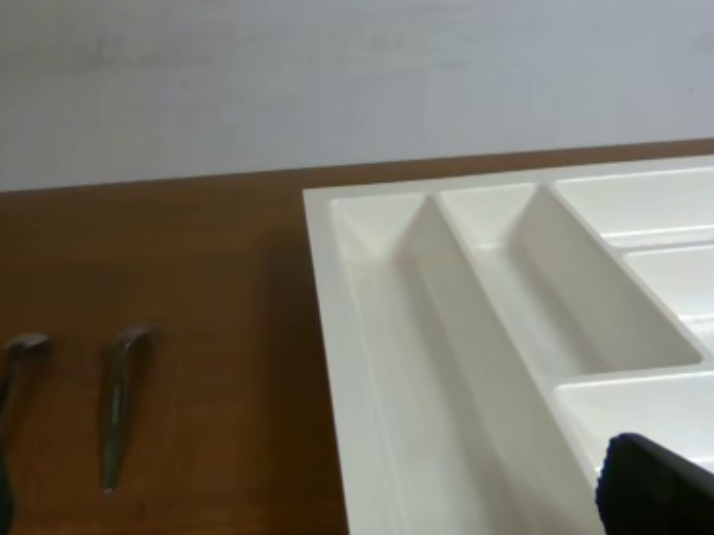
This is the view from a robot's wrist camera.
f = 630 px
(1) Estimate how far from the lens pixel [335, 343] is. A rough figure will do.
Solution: 0.30 metres
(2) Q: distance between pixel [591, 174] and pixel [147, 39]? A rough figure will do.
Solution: 0.39 metres
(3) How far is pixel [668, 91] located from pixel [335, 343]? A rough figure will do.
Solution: 0.50 metres
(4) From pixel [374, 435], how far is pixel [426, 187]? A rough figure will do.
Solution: 0.25 metres
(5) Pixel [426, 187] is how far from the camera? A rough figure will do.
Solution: 0.46 metres
